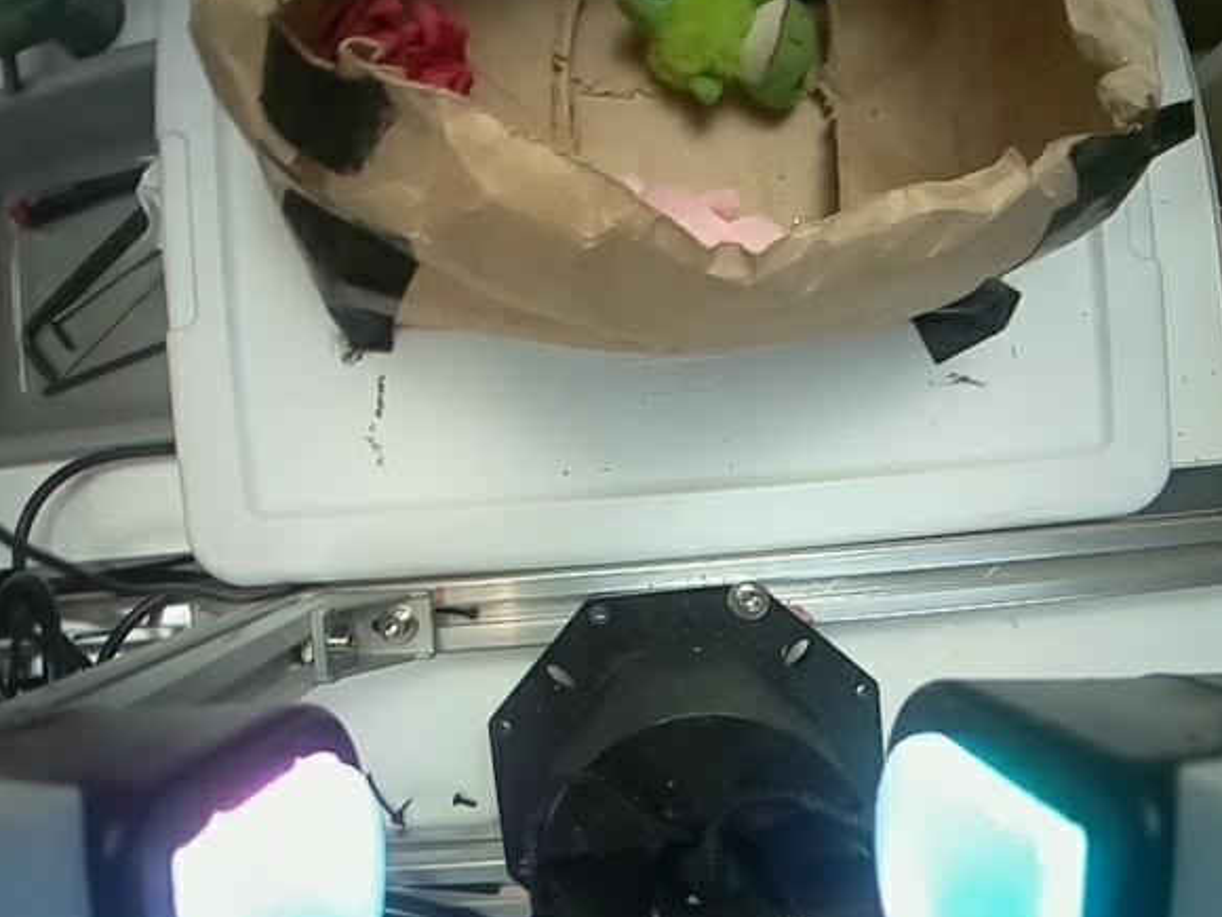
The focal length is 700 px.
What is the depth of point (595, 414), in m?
0.282
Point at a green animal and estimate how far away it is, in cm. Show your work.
Location: (715, 38)
Edges: (649, 48), (818, 48)
Apparent size = 818 - 649 = 169 px
Physical size: about 6.6 cm
Distance = focal length * physical size / apparent size = 700 * 6.6 / 169 = 27.3 cm
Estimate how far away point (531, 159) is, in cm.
16.1
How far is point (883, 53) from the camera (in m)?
0.276
